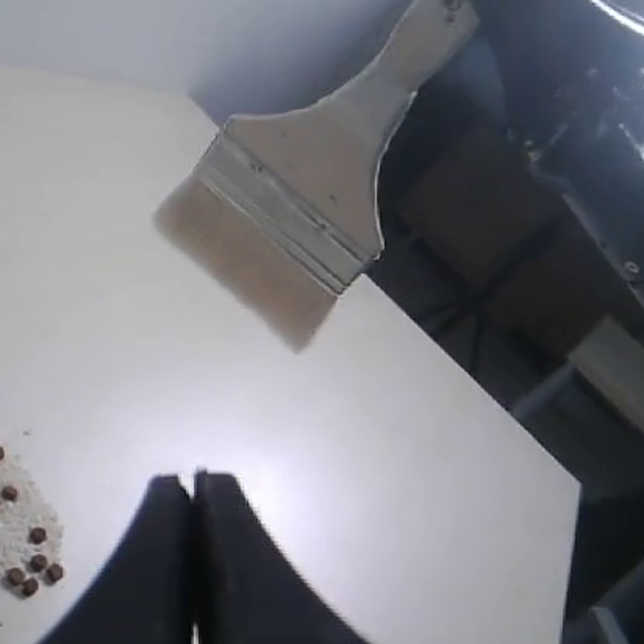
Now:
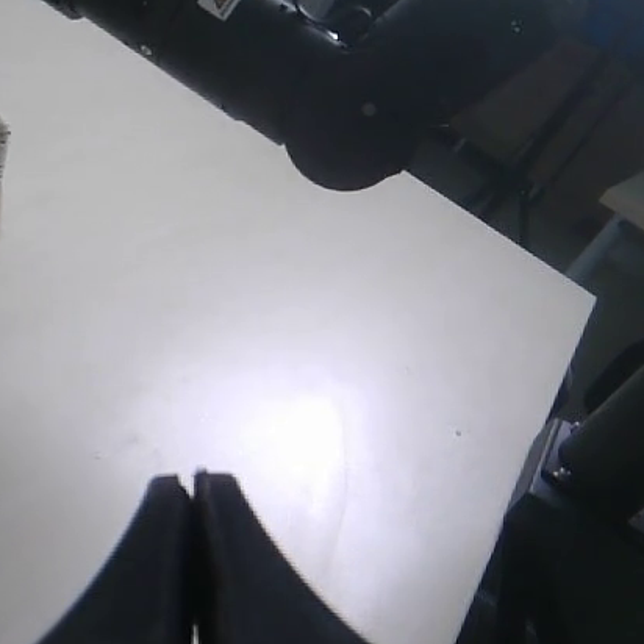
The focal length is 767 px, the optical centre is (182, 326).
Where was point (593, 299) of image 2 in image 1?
[578, 486]
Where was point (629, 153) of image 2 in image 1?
[568, 283]
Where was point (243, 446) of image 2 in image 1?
out of view
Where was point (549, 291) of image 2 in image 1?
[543, 476]
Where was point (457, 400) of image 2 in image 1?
[487, 620]
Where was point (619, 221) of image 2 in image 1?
[572, 370]
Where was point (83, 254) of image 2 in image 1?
[166, 438]
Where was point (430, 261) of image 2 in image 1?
[448, 441]
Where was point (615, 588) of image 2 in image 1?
out of view
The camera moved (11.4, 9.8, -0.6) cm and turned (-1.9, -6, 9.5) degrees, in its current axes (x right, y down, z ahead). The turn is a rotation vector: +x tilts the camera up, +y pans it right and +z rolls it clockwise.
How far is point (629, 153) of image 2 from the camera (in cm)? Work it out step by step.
In image 1: (568, 283)
Lens distortion: too large to triangulate
Depth ≈ 279.5 cm
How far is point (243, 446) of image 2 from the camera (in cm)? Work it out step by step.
In image 1: out of view, so can't triangulate
Depth ≈ 41.1 cm
